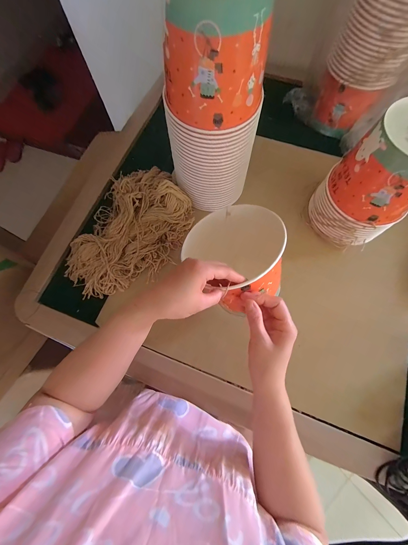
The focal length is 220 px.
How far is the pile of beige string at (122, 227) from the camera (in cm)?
48.1
